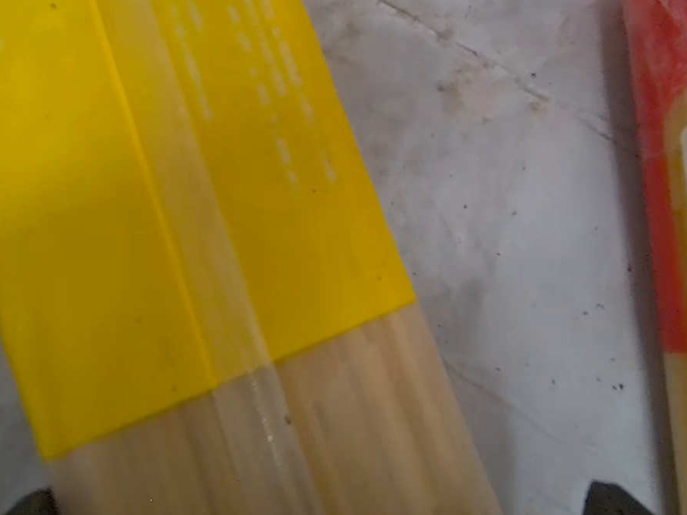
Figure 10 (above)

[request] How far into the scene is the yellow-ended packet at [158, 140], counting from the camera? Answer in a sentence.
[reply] The yellow-ended packet at [158, 140] sits about 3.7 in away.
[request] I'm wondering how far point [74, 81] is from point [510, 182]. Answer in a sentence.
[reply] I get 4.0 in.
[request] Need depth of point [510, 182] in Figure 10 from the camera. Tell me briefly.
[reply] Roughly 5.3 in.
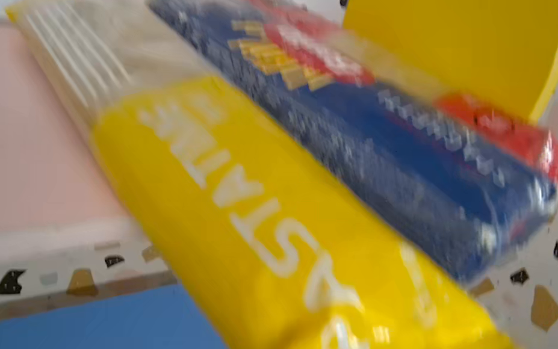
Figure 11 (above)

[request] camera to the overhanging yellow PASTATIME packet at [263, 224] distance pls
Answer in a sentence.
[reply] That's 4.8 in.
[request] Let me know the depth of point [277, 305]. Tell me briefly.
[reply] About 4.1 in from the camera.
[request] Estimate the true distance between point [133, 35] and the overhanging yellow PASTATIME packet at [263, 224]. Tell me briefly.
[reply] Looks like 6.1 in.
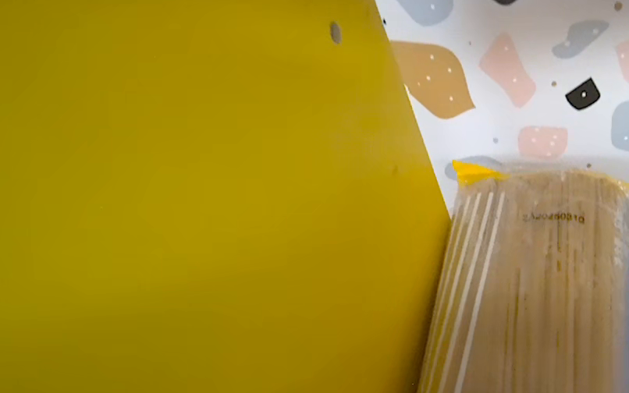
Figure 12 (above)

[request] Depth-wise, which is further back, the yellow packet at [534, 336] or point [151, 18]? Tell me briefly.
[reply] The yellow packet at [534, 336], I'd say.
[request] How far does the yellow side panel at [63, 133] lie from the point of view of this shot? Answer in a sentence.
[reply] The depth is 3.6 in.
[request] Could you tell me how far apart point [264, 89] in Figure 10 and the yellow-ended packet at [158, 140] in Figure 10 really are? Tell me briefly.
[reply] approx 0.9 in
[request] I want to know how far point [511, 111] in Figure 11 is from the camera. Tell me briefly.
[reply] 10.5 in or so.
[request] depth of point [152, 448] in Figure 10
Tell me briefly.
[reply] Close to 3.5 in.
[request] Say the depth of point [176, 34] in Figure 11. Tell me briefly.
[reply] 9.9 in from the camera.
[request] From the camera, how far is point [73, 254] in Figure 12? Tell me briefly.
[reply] Close to 3.6 in.
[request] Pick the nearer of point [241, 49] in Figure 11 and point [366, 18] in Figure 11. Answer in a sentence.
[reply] It's point [241, 49] in Figure 11.
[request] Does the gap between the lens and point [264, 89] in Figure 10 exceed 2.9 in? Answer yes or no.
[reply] yes
